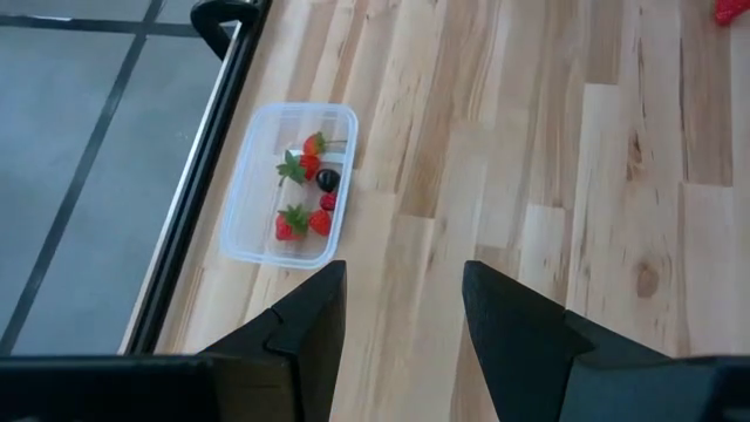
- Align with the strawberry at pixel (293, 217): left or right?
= left
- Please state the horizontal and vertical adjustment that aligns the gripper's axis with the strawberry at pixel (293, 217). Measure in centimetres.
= 10.4 left, 9.0 down
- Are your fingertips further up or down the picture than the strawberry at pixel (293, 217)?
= down
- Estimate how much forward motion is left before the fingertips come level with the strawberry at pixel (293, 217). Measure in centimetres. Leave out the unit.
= 29.4
